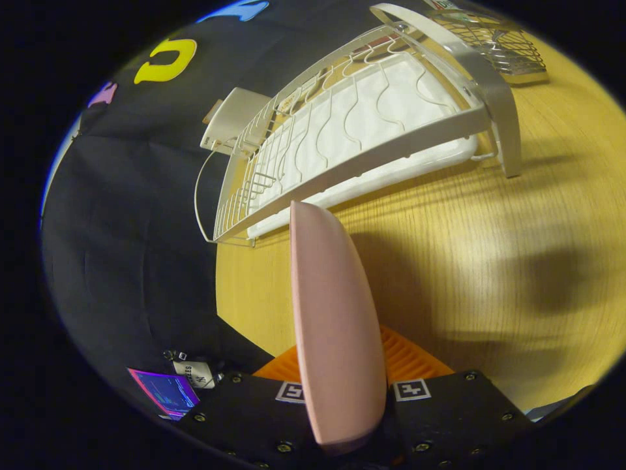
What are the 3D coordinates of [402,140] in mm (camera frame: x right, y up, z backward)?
(36, 47, -77)

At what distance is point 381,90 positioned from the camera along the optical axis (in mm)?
202

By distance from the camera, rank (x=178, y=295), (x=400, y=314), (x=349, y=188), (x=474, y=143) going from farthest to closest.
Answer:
(x=178, y=295)
(x=349, y=188)
(x=400, y=314)
(x=474, y=143)

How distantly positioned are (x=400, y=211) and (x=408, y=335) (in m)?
0.119

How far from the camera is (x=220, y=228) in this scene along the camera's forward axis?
1.122ft

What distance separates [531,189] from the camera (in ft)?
0.256

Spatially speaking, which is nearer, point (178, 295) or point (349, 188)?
point (349, 188)

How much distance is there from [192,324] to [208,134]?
3.054ft

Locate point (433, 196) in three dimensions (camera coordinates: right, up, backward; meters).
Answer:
(0.091, 0.035, -0.142)

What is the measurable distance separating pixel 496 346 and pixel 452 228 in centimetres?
10.1

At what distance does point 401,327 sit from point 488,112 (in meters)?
0.173

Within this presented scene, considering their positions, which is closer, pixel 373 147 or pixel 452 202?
pixel 373 147

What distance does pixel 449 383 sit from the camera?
5.0 centimetres

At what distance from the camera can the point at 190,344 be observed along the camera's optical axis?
2.585 ft

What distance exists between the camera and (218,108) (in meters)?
0.441

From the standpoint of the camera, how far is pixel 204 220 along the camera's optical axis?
103.2cm

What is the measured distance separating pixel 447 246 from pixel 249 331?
40.0cm

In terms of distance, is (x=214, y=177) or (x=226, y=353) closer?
(x=226, y=353)

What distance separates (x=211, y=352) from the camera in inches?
33.02

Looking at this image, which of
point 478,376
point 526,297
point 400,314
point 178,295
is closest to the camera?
point 478,376

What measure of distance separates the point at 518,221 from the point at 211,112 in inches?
25.86

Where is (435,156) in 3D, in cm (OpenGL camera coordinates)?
(8.6, 6.7, -12.8)

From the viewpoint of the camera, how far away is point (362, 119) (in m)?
0.218
